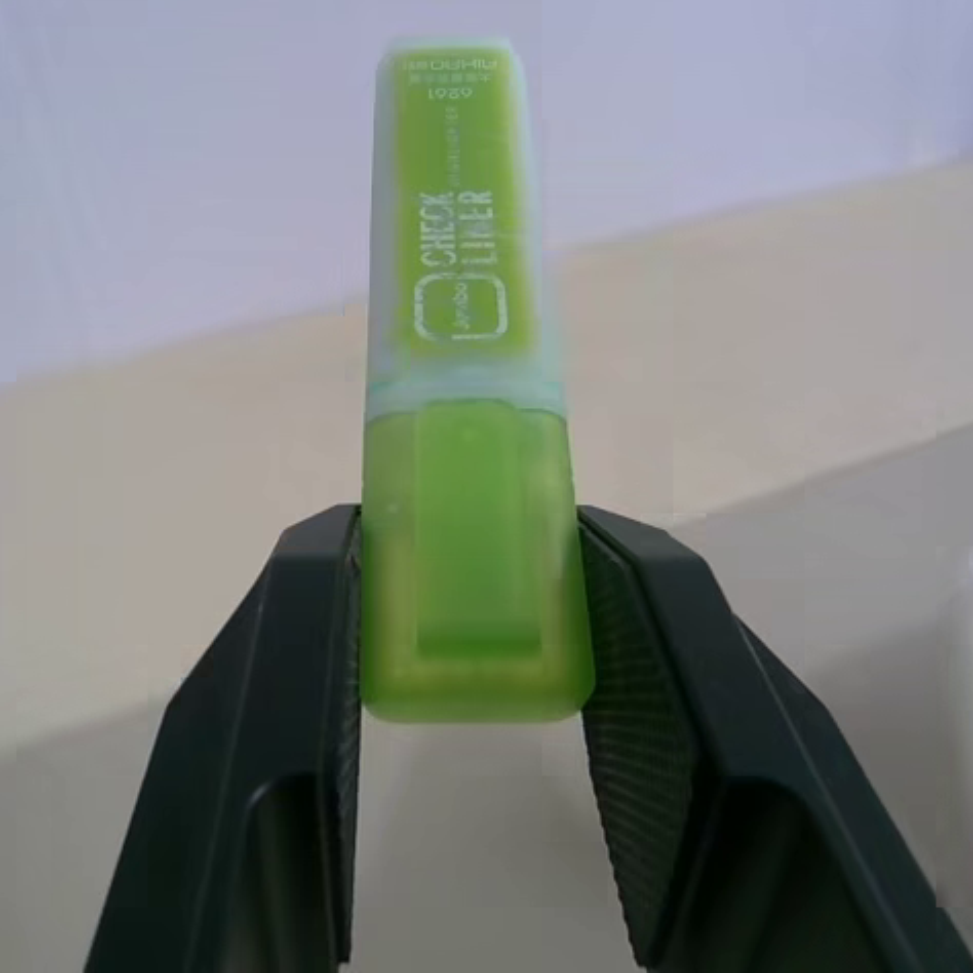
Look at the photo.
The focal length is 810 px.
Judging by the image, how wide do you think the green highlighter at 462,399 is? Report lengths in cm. 2.4 cm.
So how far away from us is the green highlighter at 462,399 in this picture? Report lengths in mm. 97 mm.
